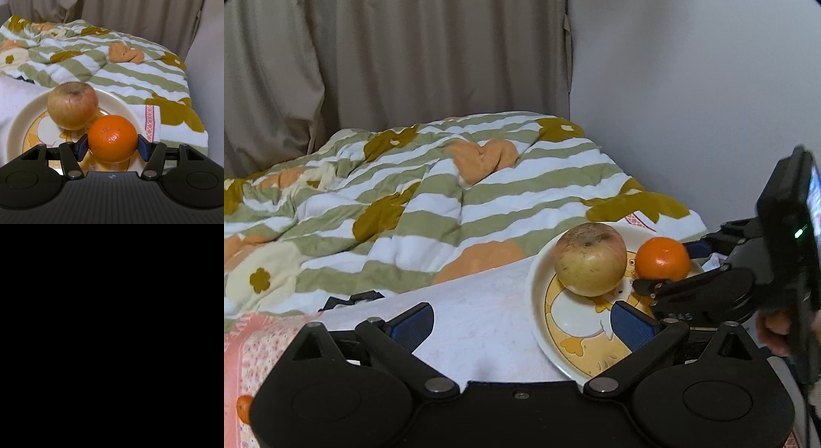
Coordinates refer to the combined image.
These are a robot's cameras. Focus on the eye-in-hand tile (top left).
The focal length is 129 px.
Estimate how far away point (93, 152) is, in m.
0.122
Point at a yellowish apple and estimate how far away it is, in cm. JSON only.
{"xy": [73, 106], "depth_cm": 15.2}
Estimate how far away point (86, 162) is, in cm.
16.3
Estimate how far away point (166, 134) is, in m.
0.334
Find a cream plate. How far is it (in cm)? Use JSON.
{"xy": [15, 131], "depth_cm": 14.9}
